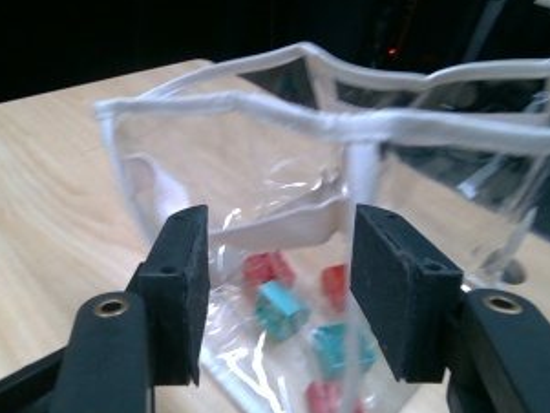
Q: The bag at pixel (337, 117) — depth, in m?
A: about 0.153 m
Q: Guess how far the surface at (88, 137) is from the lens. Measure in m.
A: about 0.449 m
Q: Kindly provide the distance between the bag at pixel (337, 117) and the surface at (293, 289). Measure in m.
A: about 0.209 m
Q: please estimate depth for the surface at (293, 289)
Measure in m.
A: about 0.334 m
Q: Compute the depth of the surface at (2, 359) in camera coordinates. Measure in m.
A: about 0.247 m
